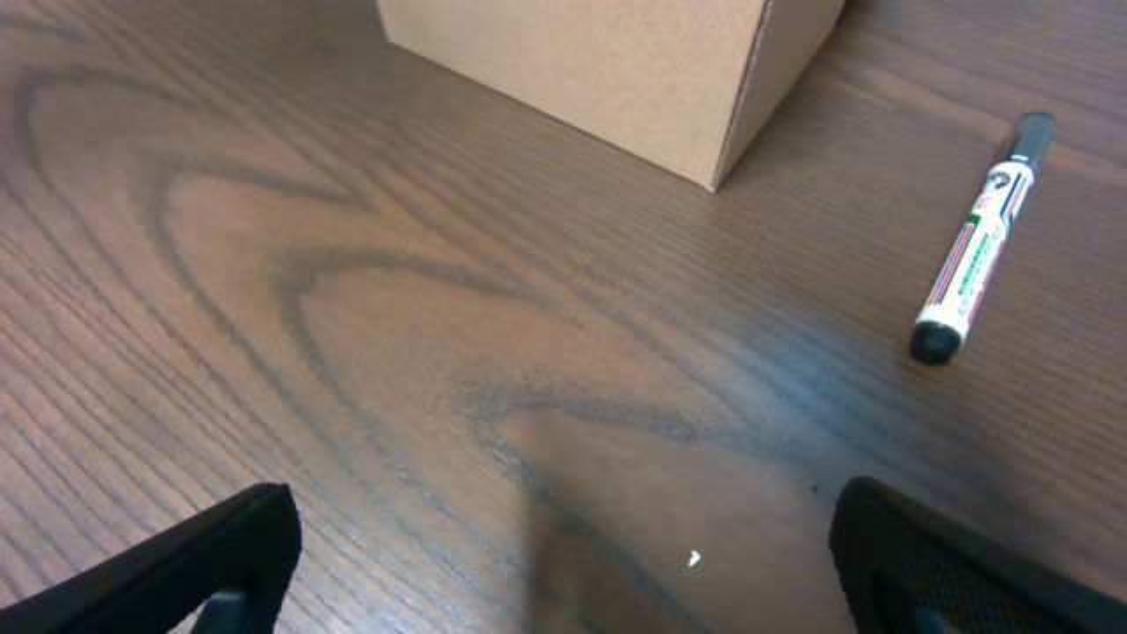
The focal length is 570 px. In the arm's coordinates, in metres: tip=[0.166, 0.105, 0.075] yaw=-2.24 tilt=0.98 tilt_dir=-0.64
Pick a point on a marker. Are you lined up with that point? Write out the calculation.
Marker: pixel (941, 331)
Where the gripper would land, going straight down: (568, 585)
Gap right in the image: about 0.126 m
Gap up in the image: about 0.076 m
Image right, in the arm's axes = (cos(yaw), sin(yaw)) = (cos(-2.24), sin(-2.24)) = (-0.620, -0.784)
Image up, in the arm's axes = (-sin(yaw), cos(yaw)) = (0.784, -0.620)
Move = gap right * image right + gap up * image up = 0.126 * (-0.620, -0.784) + 0.076 * (0.784, -0.620) = (-0.019, -0.146) m
Goal = tip + move = (0.166, 0.105) + (-0.019, -0.146) = (0.147, -0.041) m
Distance to move = sqrt((-0.019)^2 + (-0.146)^2) = 0.147 m
Lined up (within 0.02 m)? 0.147 >= 0.02, so no
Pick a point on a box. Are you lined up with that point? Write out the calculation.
Box: pixel (662, 73)
Where the gripper would land, going straight down: (568, 585)
Gap right in the image: about 0.035 m
Gap up in the image: about 0.165 m
Image right, in the arm's axes = (cos(yaw), sin(yaw)) = (cos(-2.24), sin(-2.24)) = (-0.620, -0.784)
Image up, in the arm's axes = (-sin(yaw), cos(yaw)) = (0.784, -0.620)
Move = gap right * image right + gap up * image up = 0.035 * (-0.620, -0.784) + 0.165 * (0.784, -0.620) = (0.108, -0.130) m
Goal = tip + move = (0.166, 0.105) + (0.108, -0.130) = (0.274, -0.025) m
Distance to move = sqrt(0.108^2 + (-0.130)^2) = 0.169 m
Lined up (within 0.02 m)? 0.169 >= 0.02, so no
